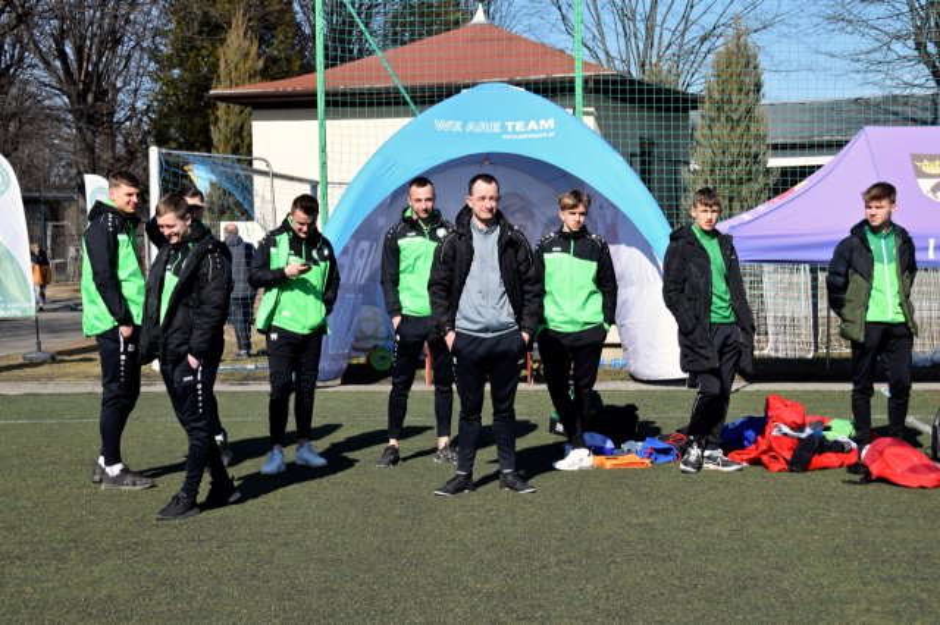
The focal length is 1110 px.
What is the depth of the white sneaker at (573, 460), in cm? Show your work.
Edges: (552, 465), (593, 462)
Real size parallel to the image plane ≈ 26.4 cm
Size in the image = √((593 - 552)² + (465 - 462)²) = 41 px
Distance = focal length · real size / size in the image = 1110 · 26.4 / 41 = 714.7 cm
